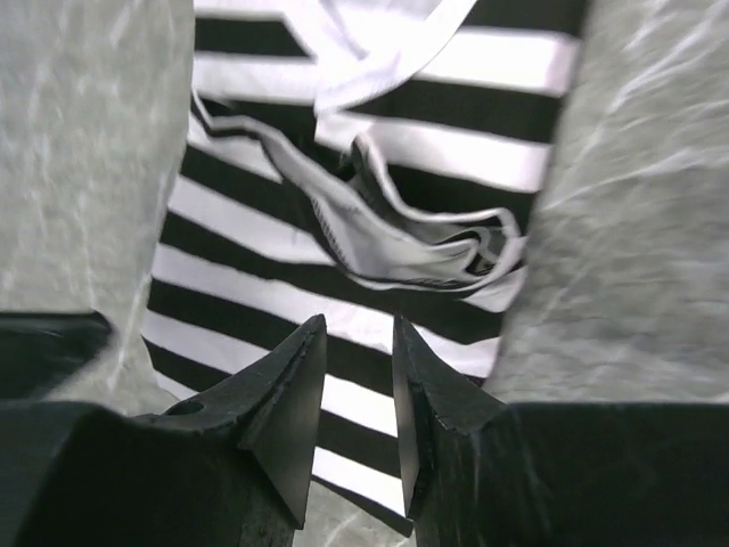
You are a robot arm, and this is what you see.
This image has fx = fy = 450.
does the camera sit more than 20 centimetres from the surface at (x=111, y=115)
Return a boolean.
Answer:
True
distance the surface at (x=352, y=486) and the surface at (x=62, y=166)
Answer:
Approximately 29.1 centimetres
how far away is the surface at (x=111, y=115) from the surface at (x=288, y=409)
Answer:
Approximately 27.9 centimetres
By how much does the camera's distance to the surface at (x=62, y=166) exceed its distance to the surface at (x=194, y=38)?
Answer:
Approximately 6.6 centimetres
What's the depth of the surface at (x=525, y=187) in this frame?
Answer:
Approximately 18.7 centimetres
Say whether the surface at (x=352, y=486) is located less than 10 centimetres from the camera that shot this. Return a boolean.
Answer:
False
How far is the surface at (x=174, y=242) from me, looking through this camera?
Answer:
Approximately 25.4 centimetres
